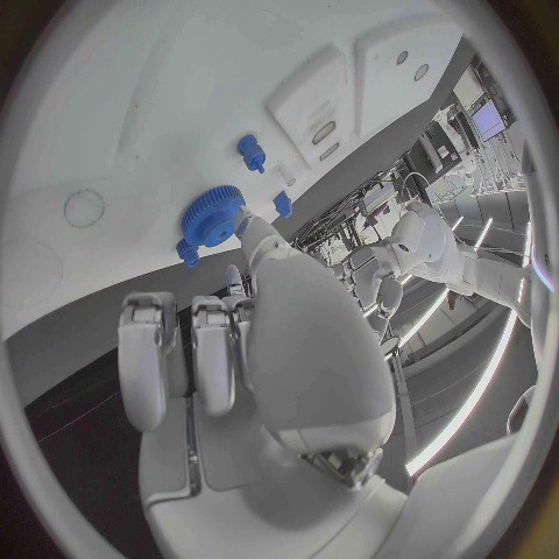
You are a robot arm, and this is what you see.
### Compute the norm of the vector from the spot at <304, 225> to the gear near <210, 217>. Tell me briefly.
46 centimeters or so.

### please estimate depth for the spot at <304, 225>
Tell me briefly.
The depth is 53 centimeters.

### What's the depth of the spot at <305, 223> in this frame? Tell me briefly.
It's roughly 50 centimeters from the lens.

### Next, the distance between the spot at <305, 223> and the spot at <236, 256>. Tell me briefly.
It comes to 27 centimeters.

